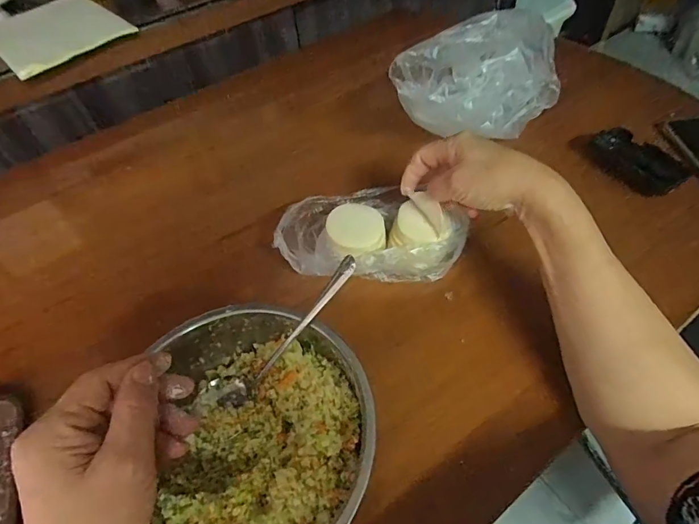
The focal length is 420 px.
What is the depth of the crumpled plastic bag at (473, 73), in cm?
52.6
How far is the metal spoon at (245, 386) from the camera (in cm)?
32.5
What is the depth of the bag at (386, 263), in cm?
44.9
